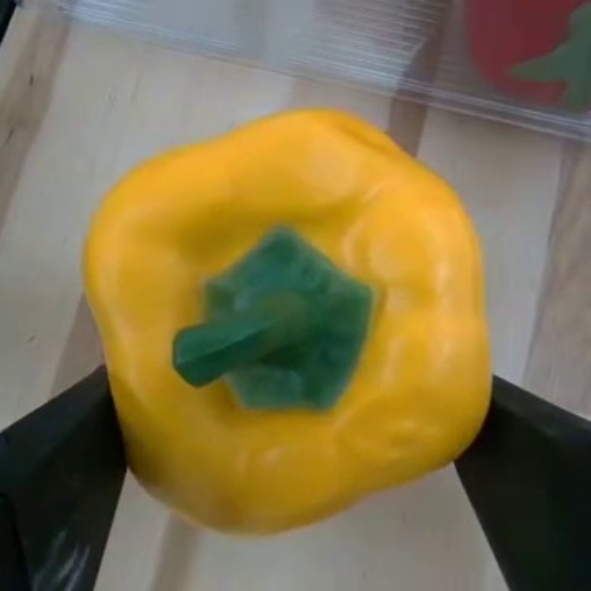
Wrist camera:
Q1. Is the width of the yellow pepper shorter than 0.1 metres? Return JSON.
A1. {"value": true}

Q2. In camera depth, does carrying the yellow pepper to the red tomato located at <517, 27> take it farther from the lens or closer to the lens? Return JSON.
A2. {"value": "farther"}

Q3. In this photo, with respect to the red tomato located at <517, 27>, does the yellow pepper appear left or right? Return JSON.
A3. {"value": "left"}

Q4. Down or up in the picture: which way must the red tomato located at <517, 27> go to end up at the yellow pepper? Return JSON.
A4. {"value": "down"}

